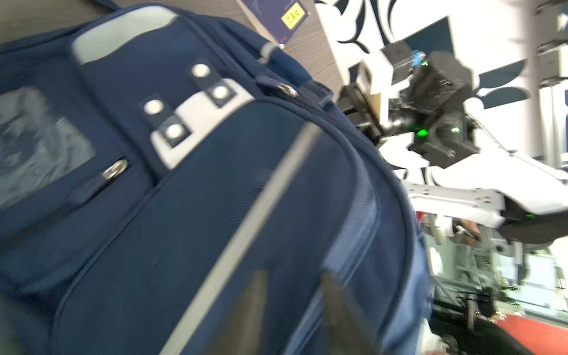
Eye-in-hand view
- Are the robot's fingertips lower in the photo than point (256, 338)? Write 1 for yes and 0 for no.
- 0.
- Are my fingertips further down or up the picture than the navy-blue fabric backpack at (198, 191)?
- The fingertips are further down in the picture.
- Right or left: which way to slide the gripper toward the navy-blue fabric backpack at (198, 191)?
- The lateral correction needed for the navy-blue fabric backpack at (198, 191) is to the left.
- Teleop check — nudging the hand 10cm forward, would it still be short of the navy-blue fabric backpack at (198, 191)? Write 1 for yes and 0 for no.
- 0
